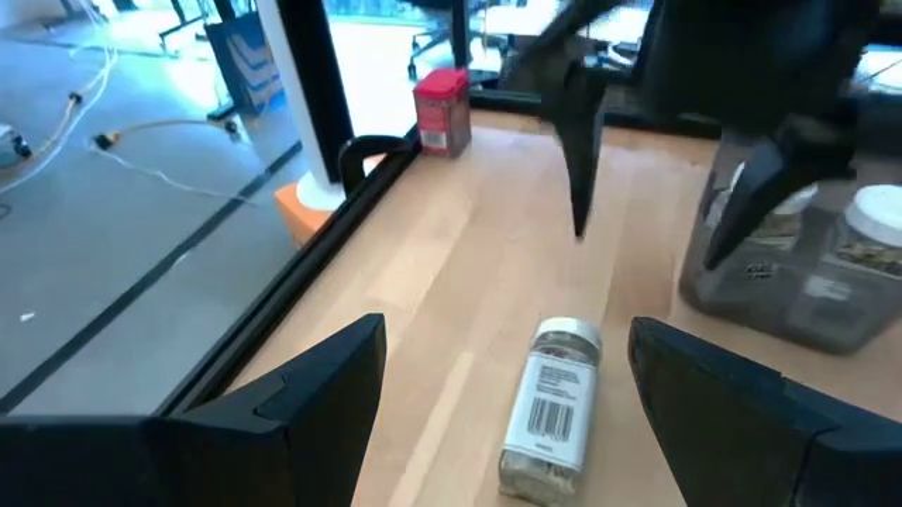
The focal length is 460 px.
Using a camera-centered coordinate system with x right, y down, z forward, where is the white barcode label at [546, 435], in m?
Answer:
(0.049, 0.096, 0.246)
